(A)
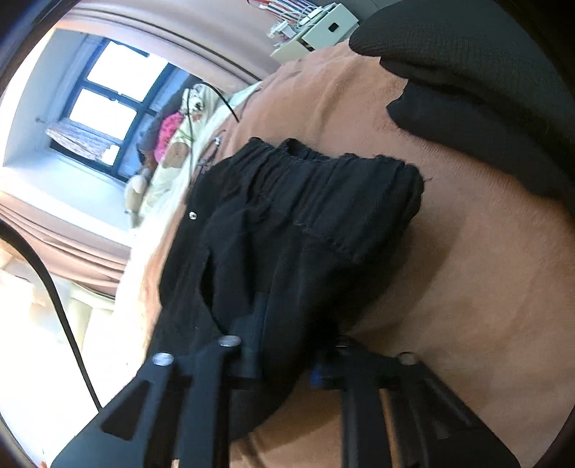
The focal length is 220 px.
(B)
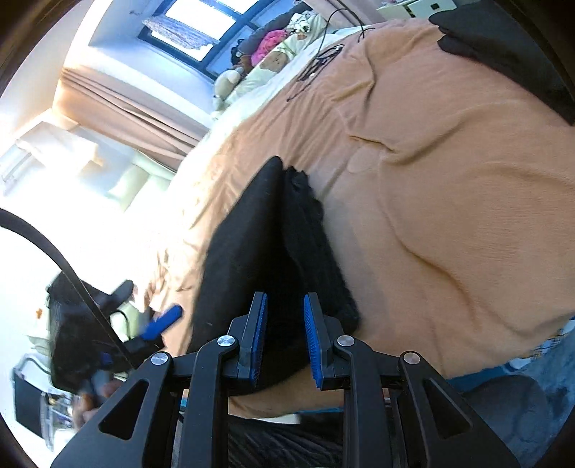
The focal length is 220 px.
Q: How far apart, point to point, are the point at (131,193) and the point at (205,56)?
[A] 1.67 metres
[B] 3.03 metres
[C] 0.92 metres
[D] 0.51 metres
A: A
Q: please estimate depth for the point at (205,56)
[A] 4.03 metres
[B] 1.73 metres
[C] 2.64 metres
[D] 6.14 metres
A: B
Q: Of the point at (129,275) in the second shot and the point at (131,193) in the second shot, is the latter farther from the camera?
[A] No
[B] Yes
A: B
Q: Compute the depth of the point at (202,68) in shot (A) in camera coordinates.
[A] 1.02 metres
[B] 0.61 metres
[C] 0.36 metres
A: A
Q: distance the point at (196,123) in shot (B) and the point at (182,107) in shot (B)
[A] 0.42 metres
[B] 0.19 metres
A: B
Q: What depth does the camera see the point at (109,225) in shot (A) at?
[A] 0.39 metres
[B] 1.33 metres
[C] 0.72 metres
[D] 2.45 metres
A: B
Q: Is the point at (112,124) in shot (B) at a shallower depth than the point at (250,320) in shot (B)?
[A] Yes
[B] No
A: B
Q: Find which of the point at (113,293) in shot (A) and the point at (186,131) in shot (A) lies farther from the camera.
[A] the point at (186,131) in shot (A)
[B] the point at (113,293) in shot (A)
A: B
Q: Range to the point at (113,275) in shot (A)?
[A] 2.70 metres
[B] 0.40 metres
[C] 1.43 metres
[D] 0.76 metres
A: C
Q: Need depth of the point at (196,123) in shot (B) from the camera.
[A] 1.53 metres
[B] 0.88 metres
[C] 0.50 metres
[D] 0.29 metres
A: A
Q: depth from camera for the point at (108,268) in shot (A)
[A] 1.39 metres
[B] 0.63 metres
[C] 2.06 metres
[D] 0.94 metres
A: A
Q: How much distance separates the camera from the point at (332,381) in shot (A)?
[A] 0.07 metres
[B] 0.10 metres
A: A
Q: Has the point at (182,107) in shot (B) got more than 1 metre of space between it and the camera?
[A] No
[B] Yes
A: B
